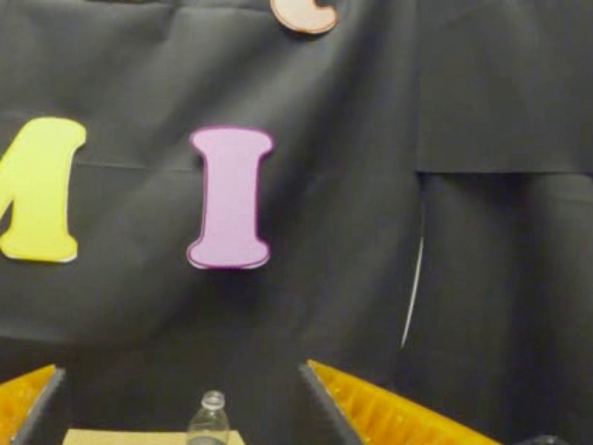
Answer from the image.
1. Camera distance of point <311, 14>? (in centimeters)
91.6
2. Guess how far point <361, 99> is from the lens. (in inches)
38.4
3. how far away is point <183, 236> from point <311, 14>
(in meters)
0.607
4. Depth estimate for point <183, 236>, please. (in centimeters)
83.1
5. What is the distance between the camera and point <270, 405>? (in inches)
37.1
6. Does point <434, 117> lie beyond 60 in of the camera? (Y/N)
N
